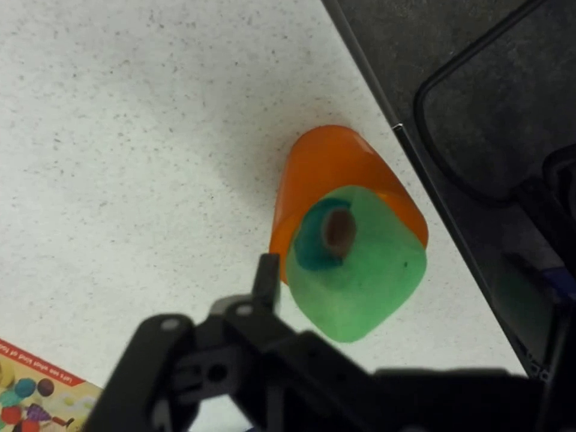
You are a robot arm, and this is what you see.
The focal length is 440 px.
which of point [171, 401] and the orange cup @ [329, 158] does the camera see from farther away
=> The orange cup @ [329, 158].
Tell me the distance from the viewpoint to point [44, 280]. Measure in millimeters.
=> Around 328 mm.
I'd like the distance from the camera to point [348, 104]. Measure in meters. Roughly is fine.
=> Around 0.25 m.
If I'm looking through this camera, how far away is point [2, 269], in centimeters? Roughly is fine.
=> Around 32 cm.
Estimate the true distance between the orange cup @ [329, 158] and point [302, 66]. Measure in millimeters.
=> Around 57 mm.
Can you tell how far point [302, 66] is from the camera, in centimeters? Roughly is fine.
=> Around 23 cm.
